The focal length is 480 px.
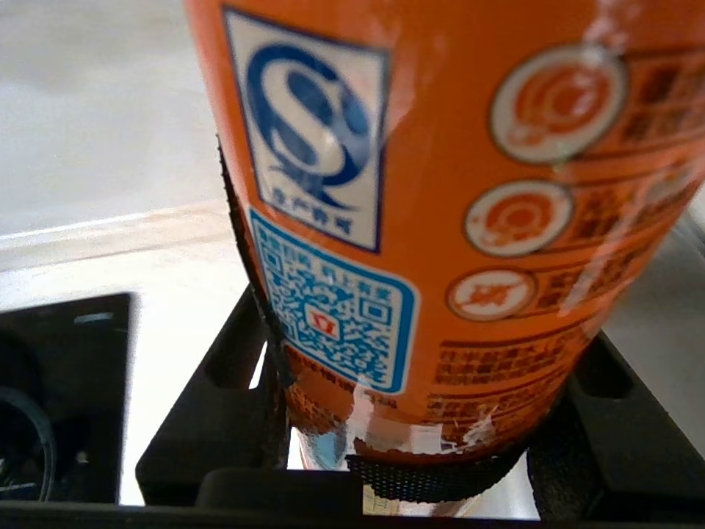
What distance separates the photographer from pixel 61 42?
0.341 meters

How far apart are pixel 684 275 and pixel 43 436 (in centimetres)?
69.0

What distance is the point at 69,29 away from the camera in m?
0.334

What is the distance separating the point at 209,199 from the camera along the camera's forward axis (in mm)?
522

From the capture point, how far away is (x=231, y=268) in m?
0.529

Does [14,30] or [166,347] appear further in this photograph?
[166,347]

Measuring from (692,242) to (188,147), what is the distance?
0.542m

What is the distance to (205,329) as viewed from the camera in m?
0.496

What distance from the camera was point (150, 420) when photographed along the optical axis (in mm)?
452

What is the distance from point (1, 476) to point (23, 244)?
23.6cm

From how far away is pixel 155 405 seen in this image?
46.0cm

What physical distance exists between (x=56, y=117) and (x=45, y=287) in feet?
0.717

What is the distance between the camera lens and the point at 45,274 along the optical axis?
534 mm

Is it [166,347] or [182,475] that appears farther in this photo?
[166,347]

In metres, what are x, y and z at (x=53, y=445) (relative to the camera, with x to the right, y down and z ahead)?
(-0.279, 0.169, 0.441)

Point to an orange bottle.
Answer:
[443,221]

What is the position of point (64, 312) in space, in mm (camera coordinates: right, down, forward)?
(-308, 52, 511)
